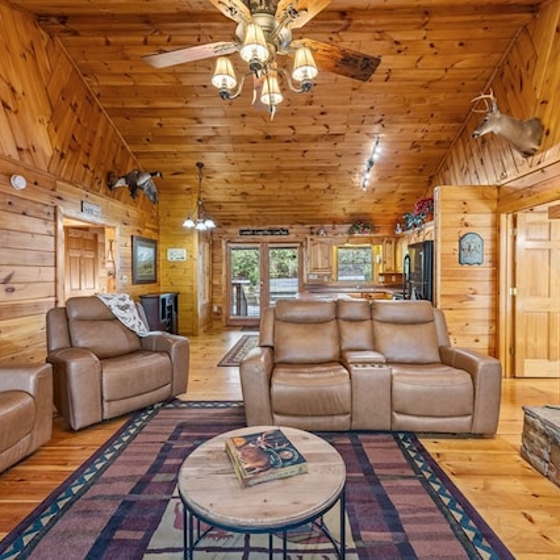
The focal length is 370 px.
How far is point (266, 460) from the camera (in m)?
1.538
